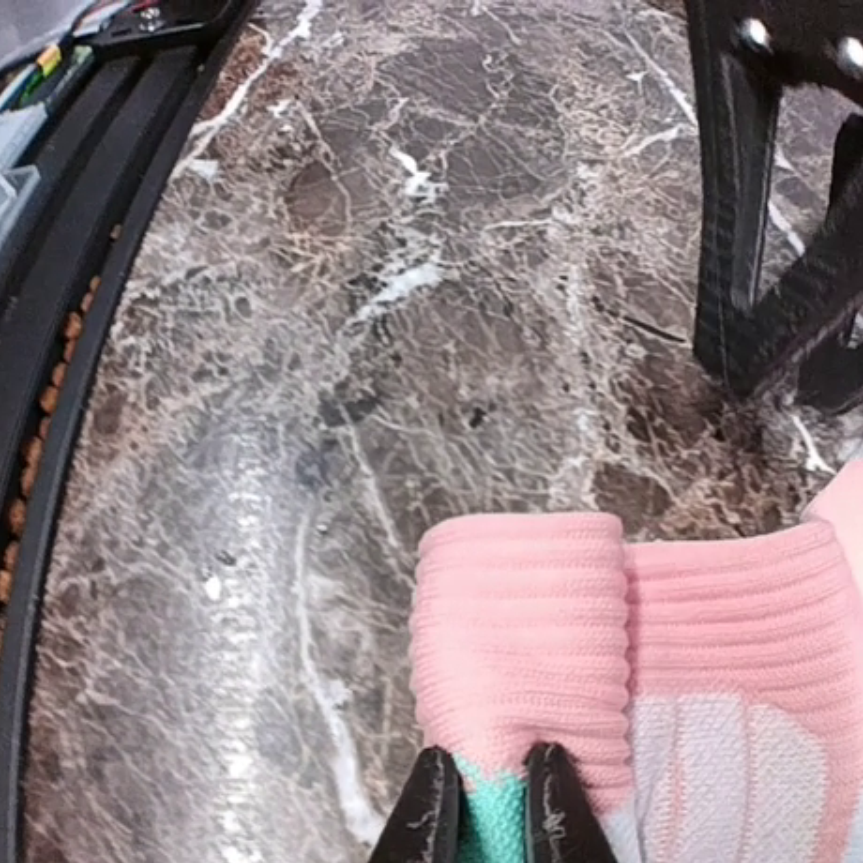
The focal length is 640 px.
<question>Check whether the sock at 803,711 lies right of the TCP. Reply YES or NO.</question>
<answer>YES</answer>
